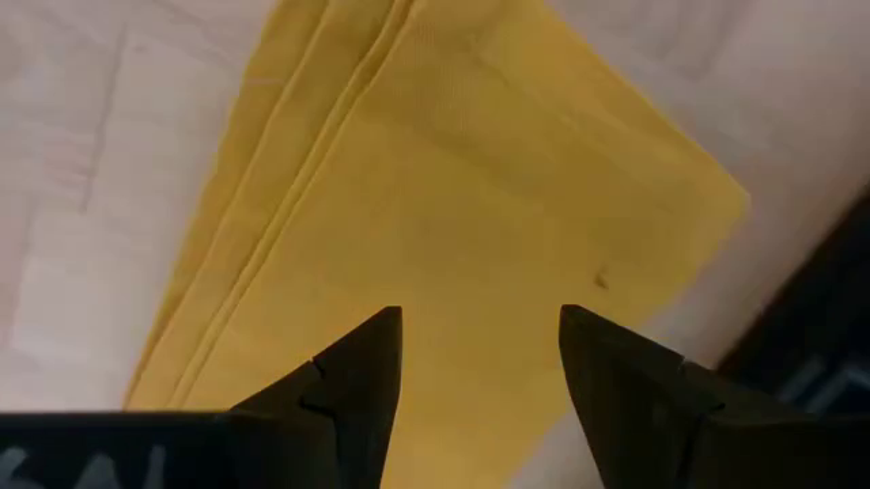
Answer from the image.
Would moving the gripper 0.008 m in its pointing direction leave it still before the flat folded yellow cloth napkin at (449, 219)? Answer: Yes.
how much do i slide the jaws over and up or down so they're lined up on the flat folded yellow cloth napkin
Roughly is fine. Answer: Approximately 0.01 m left and 0.02 m up.
